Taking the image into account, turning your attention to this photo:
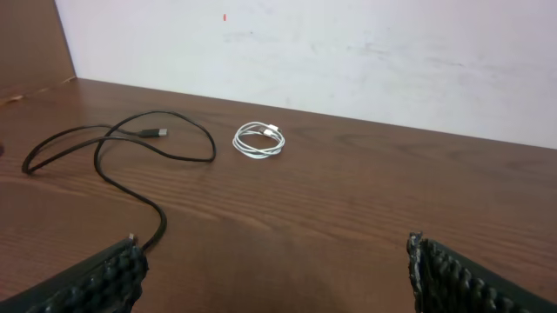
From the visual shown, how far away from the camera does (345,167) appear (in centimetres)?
44.4

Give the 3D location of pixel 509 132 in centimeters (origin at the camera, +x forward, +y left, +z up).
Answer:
(58.1, -47.6, 5.1)

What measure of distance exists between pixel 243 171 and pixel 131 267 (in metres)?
0.32

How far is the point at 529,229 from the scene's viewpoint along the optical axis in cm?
36.3

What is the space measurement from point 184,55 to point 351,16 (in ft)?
1.13

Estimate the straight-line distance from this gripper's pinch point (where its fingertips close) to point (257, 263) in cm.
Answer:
20.0

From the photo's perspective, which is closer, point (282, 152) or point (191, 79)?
point (282, 152)

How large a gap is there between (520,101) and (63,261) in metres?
0.76

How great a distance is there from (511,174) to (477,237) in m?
0.22

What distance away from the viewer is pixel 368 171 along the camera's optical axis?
1.448ft

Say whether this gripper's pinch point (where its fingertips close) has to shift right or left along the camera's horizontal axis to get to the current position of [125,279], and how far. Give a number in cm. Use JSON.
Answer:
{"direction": "left", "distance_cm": 4.7}

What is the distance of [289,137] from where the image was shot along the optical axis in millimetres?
509

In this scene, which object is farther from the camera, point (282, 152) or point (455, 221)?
point (282, 152)

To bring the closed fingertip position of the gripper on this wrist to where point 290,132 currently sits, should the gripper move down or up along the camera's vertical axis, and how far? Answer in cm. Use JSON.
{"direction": "up", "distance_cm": 7.9}

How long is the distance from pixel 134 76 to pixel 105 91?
0.227 ft

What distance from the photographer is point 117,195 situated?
341 millimetres

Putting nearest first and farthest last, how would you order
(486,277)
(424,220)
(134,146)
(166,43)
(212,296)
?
(486,277) < (212,296) < (424,220) < (134,146) < (166,43)

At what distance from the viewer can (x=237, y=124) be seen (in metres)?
0.53

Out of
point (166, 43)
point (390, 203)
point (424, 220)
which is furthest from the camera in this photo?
point (166, 43)

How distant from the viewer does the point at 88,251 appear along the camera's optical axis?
27.2 cm

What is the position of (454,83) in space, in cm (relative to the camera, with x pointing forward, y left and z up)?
(54.6, -33.9, 14.4)

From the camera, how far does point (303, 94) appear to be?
0.60m

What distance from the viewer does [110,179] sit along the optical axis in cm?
36.1

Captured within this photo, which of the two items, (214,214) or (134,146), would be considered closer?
(214,214)

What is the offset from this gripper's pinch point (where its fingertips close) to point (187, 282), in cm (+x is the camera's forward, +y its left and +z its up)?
(16.1, 8.4, -8.1)

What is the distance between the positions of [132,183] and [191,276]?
165 mm

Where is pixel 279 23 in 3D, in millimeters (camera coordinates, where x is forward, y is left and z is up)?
(535, 1, 255)
